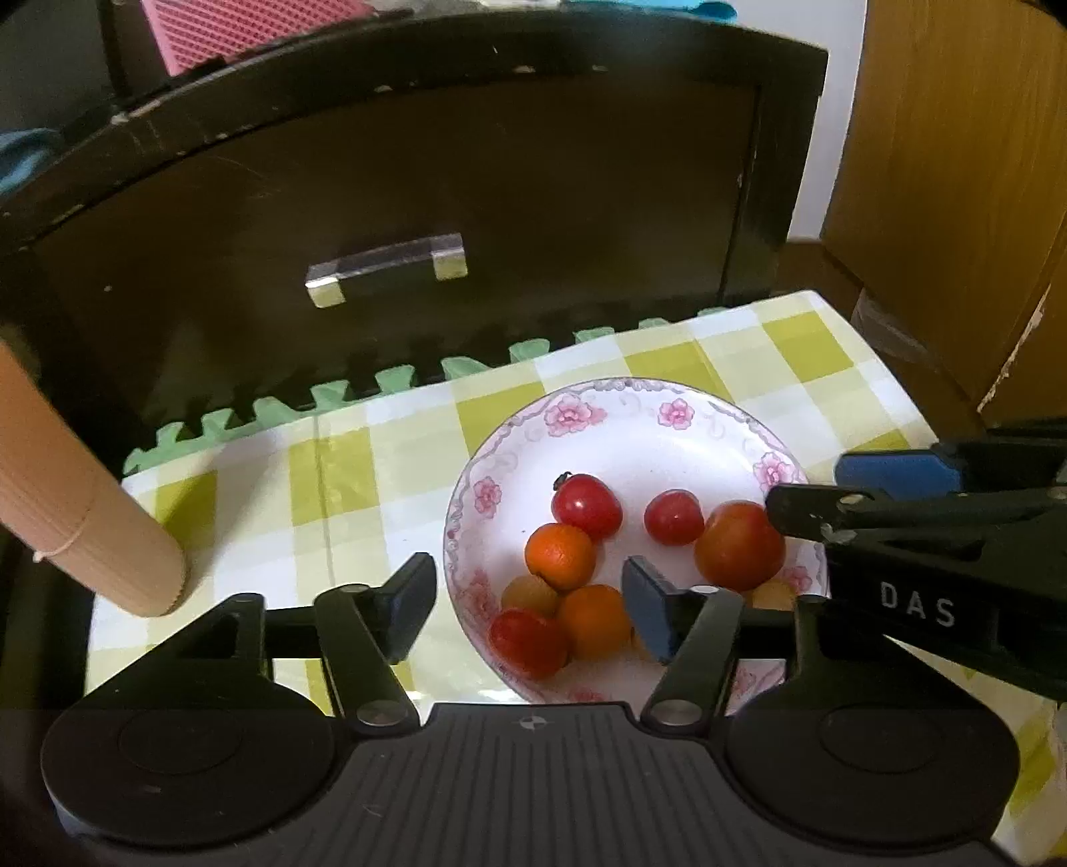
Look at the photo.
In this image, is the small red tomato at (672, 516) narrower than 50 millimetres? Yes
